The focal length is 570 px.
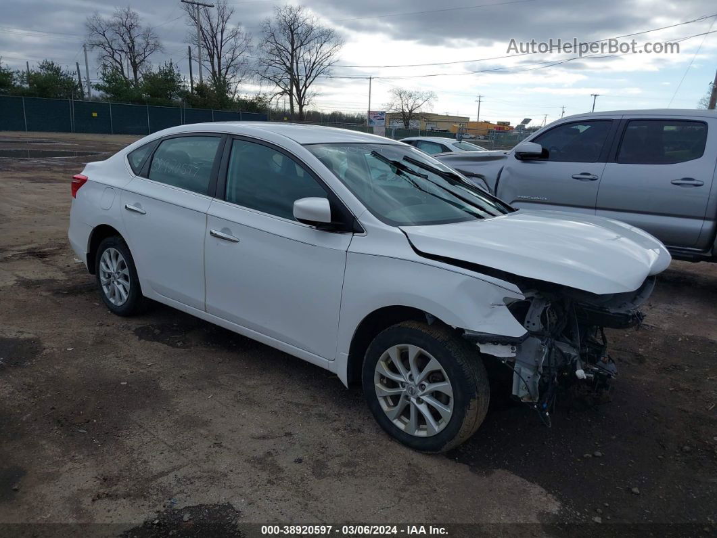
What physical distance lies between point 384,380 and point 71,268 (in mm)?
4719

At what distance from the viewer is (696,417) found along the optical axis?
374 centimetres

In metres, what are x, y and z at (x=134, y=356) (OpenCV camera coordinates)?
(-1.69, 0.66, 4.29)

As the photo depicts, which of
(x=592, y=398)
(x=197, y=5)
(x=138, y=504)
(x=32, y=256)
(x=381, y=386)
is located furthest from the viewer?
(x=197, y=5)

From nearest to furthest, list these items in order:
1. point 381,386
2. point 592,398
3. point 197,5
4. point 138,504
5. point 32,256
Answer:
point 138,504 < point 381,386 < point 592,398 < point 32,256 < point 197,5

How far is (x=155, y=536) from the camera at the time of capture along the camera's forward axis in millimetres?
2482

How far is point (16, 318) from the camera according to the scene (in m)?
4.89

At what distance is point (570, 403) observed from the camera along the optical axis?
3.80 m

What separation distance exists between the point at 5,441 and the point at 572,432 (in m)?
3.29

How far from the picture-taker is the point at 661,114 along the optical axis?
247 inches

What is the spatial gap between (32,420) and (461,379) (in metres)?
2.52

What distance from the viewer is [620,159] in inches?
251

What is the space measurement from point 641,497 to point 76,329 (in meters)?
4.27

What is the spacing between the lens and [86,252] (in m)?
5.10

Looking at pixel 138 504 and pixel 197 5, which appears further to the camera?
pixel 197 5

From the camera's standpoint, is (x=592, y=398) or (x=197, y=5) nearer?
(x=592, y=398)

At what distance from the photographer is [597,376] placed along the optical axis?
3.28 metres

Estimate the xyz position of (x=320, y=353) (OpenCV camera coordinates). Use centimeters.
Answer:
(-23, 52, 349)

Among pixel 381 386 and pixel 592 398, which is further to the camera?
pixel 592 398

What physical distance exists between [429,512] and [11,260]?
234 inches

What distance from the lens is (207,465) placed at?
9.86 feet

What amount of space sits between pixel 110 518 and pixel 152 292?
7.37ft

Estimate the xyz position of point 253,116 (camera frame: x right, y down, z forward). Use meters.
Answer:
(-8.63, -12.63, 46.88)
